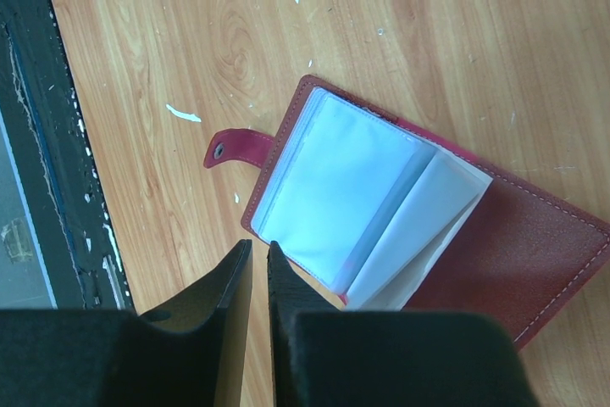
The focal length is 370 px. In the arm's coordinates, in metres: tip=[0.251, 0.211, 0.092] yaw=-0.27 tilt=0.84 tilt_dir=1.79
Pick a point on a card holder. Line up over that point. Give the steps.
Card holder: pixel (530, 246)
Spot straight below the gripper: (315, 221)
Offset right in the image ≈ 0.101 m
Offset up in the image ≈ -0.003 m
Image right, in the arm's axes = (cos(yaw), sin(yaw)) = (cos(-0.27), sin(-0.27)) = (0.964, -0.267)
Image up, in the arm's axes = (-sin(yaw), cos(yaw)) = (0.267, 0.964)
Move = offset right × image right + offset up × image up = 0.101 × (0.964, -0.267) + (-0.003) × (0.267, 0.964) = (0.097, -0.030) m
New position = tip + move = (0.251, 0.211) + (0.097, -0.030) = (0.348, 0.181) m
Length of the move = √(0.097² + (-0.030)²) = 0.102 m
Lined up before moving (within 0.02 m)? 0.102 ≥ 0.02, so no
